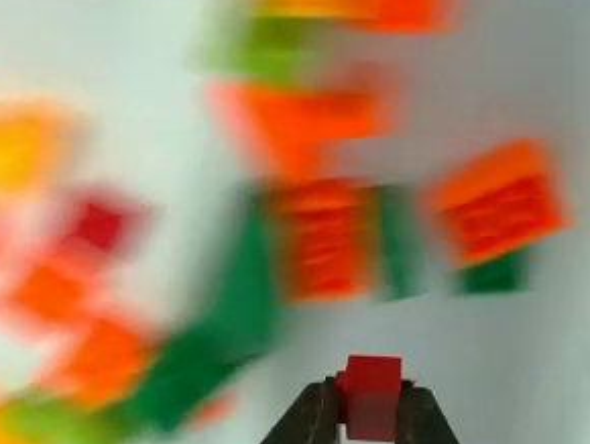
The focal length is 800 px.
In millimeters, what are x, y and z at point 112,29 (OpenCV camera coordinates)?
(-33, -35, 159)

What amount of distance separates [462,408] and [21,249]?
111 millimetres

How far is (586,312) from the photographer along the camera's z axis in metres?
0.18

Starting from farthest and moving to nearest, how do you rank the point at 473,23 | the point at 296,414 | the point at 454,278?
the point at 454,278 → the point at 473,23 → the point at 296,414

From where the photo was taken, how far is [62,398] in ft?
0.66

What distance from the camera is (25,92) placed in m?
0.17

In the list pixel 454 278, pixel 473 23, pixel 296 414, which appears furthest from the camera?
pixel 454 278

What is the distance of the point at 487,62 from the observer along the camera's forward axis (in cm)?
15.4

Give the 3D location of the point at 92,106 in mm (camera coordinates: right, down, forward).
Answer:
(-39, -22, 167)

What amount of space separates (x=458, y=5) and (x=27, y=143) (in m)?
0.09

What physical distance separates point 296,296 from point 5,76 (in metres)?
0.07

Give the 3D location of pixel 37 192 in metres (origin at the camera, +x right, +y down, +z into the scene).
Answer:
(-0.053, -0.006, 0.177)

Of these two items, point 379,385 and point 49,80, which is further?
point 49,80

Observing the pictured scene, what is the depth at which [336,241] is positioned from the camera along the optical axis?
0.17 metres

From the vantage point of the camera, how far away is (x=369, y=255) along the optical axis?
0.17 m

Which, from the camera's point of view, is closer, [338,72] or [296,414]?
[296,414]

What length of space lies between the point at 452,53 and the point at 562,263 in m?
0.06

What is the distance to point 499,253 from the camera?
0.559ft

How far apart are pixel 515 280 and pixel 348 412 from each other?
56mm

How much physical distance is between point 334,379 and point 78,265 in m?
0.07

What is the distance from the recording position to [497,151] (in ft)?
0.53

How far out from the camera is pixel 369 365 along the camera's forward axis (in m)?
0.14

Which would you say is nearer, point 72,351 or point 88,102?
point 88,102
